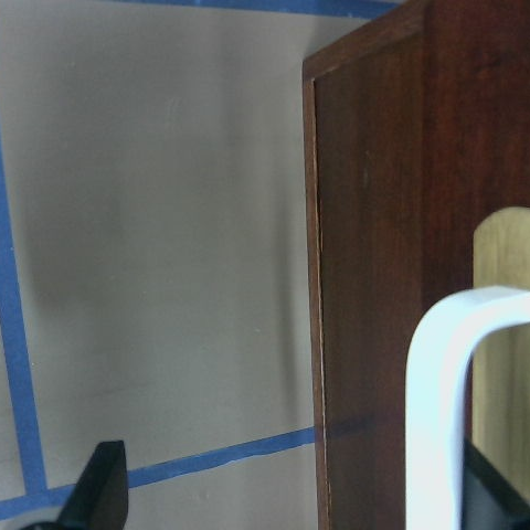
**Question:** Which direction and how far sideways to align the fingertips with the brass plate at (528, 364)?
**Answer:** Seen from the wrist camera, the brass plate at (528, 364) is offset from the fingertips by 66 mm right.

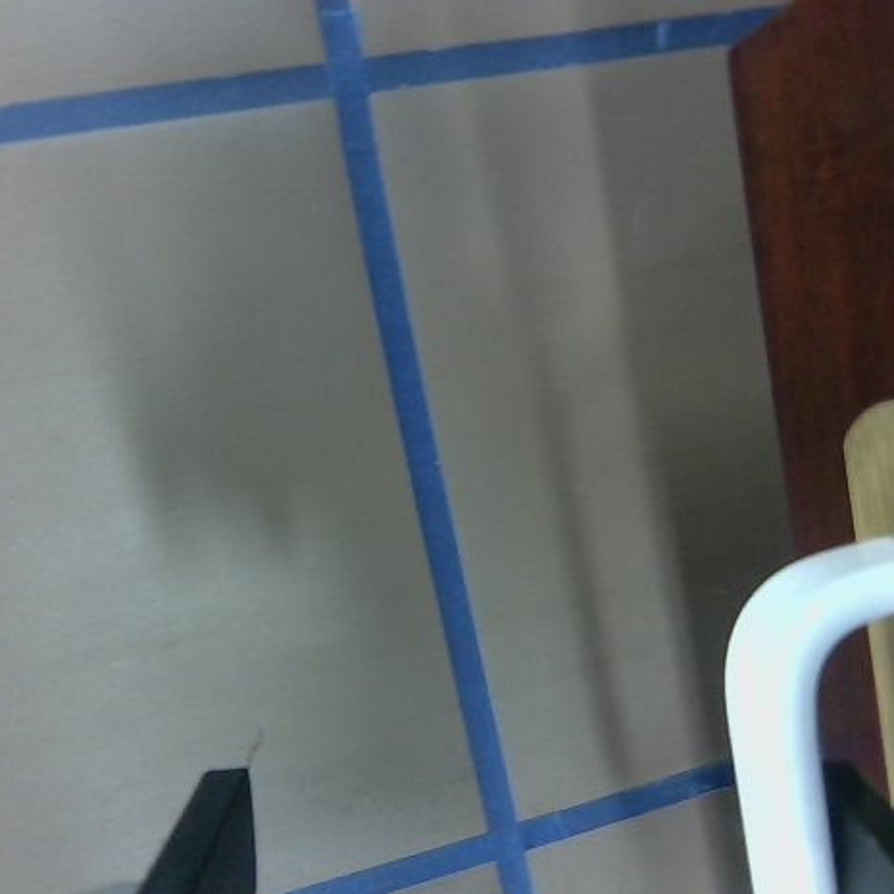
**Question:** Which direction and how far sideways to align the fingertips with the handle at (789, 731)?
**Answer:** Seen from the wrist camera, the handle at (789, 731) is offset from the fingertips by 40 mm right.

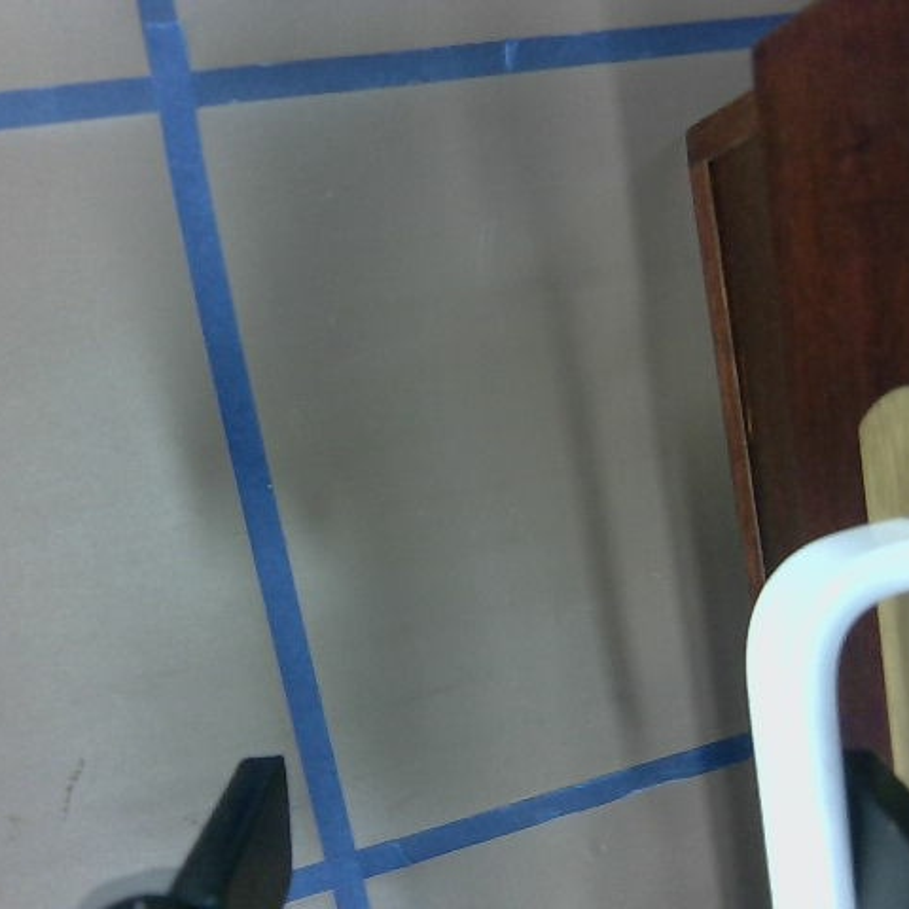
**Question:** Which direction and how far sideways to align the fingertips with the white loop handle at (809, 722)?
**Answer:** Seen from the wrist camera, the white loop handle at (809, 722) is offset from the fingertips by 39 mm right.

